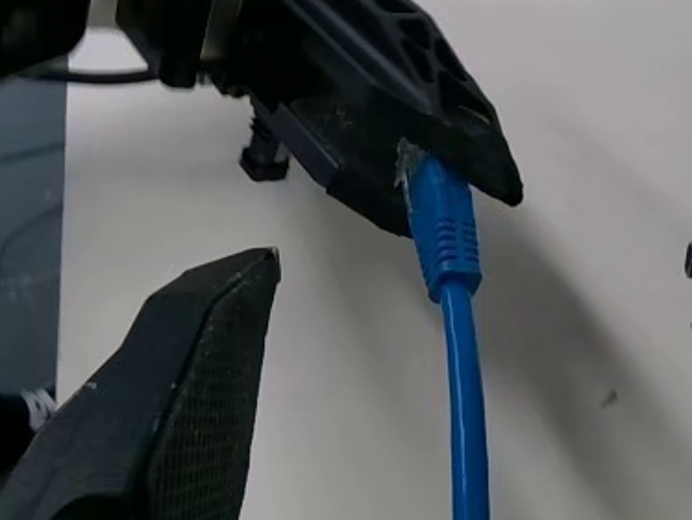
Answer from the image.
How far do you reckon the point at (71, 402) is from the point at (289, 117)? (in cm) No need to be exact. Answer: 11cm.
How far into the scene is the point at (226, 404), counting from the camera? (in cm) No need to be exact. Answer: 8cm.
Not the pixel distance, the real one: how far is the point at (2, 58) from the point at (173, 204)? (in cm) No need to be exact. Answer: 16cm.
